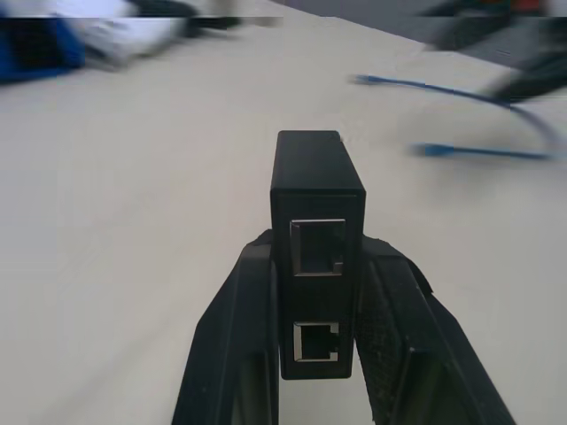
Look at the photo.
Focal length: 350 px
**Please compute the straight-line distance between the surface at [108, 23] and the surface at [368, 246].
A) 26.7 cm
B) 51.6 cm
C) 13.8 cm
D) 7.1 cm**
B

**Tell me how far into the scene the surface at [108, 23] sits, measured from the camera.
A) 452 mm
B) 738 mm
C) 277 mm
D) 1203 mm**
A

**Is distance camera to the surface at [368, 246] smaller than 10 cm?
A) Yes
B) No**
A

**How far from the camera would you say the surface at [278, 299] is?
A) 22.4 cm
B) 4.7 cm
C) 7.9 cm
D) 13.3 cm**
C

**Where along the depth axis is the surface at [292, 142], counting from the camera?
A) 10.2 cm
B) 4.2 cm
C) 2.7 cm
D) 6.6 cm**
A

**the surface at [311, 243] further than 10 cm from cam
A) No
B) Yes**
A

